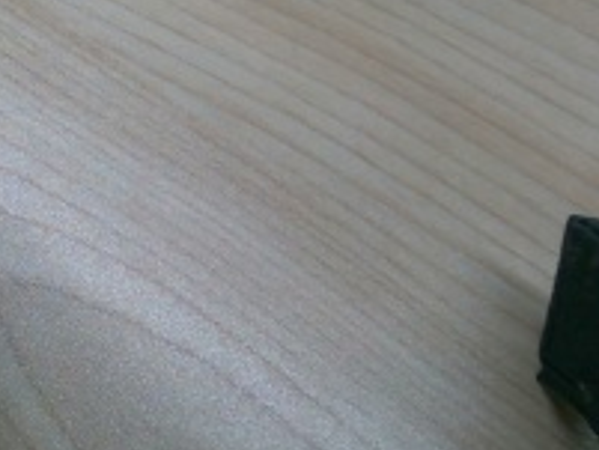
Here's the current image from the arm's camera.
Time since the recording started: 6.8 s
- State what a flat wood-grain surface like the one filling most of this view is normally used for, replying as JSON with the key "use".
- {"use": "supporting things placed on it"}
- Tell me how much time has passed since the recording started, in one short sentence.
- 6.8 seconds have passed since the recording started.
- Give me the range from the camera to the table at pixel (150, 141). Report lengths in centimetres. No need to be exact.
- It's about 11 cm away.
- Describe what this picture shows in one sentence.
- A pale wood-grain surface with slanting grain lines fills the view, with part of a dark object at the right edge.
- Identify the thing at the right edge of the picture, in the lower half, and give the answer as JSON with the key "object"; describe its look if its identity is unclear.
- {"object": "a dark, nearly black, angular object, possibly a gripper finger, only partly in view"}
